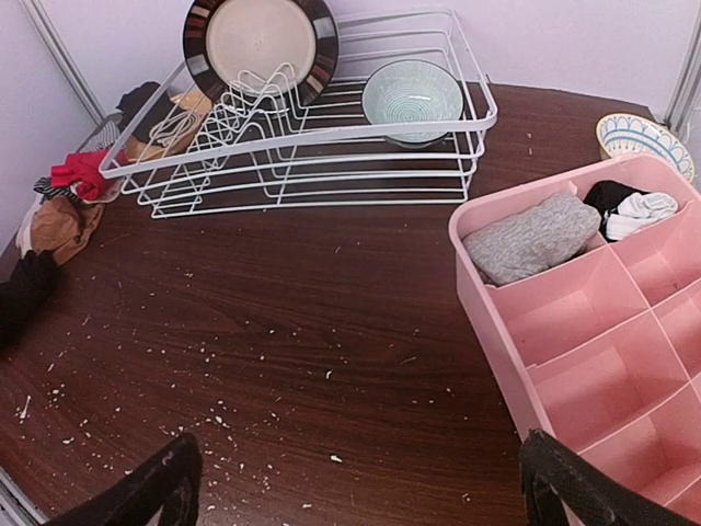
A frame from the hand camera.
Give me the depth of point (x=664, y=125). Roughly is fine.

17 in

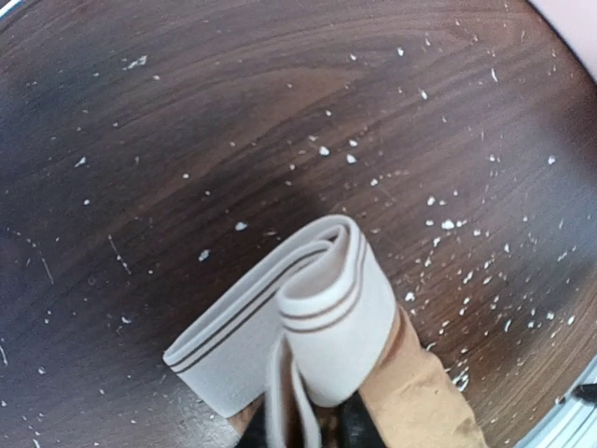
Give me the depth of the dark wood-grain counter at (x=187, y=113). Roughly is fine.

5 in

